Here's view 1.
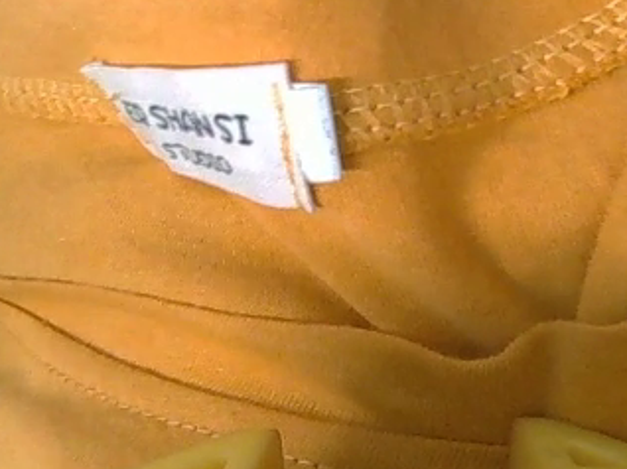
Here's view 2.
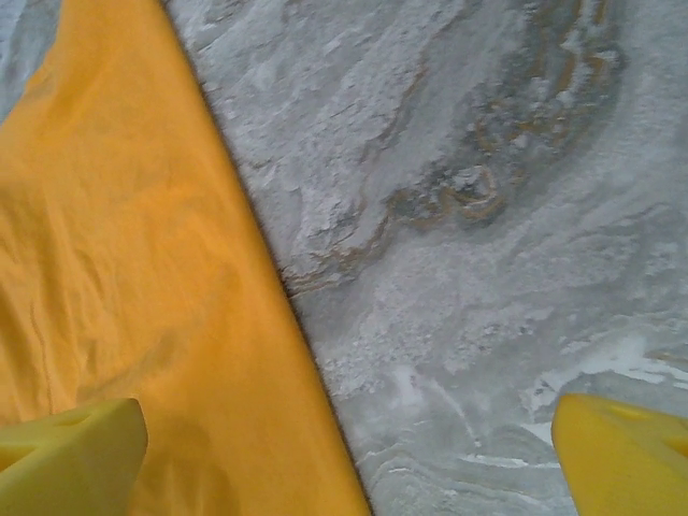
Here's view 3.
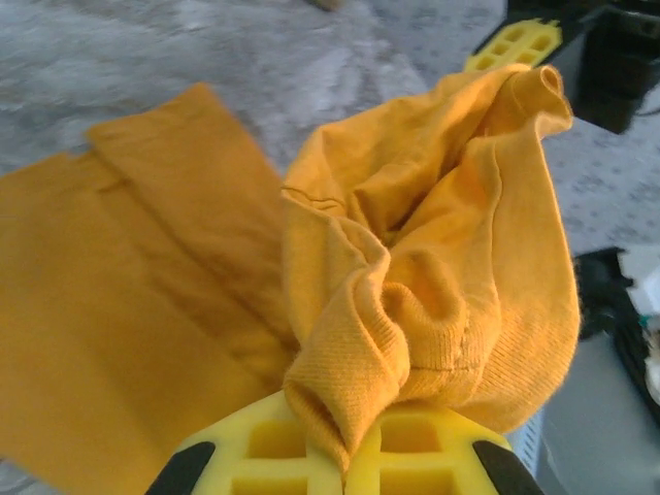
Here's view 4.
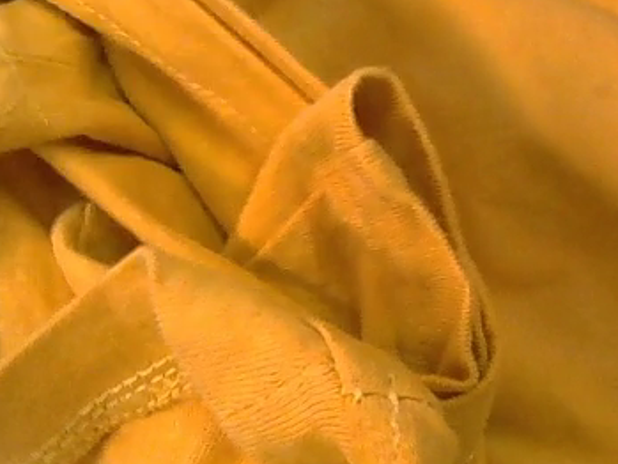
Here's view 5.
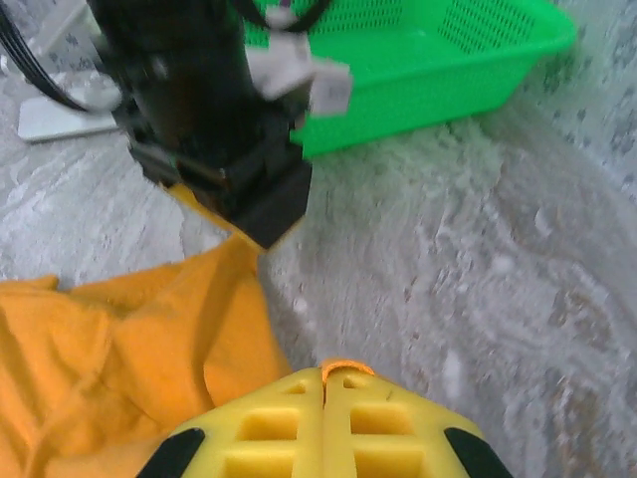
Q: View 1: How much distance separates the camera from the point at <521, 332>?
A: I'd estimate 9.6 centimeters.
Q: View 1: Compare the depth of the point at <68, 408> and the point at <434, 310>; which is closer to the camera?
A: The point at <434, 310>.
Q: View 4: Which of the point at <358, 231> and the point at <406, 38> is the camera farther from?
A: the point at <406, 38>
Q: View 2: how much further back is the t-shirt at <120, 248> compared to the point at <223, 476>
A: 5.7 centimeters behind.
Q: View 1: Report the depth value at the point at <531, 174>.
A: Roughly 9.3 centimeters.
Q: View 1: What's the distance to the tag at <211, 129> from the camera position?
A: Looks like 10.3 centimeters.
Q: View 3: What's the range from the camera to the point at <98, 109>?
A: Roughly 28.2 centimeters.
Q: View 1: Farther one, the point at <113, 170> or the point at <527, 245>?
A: Probably the point at <113, 170>.
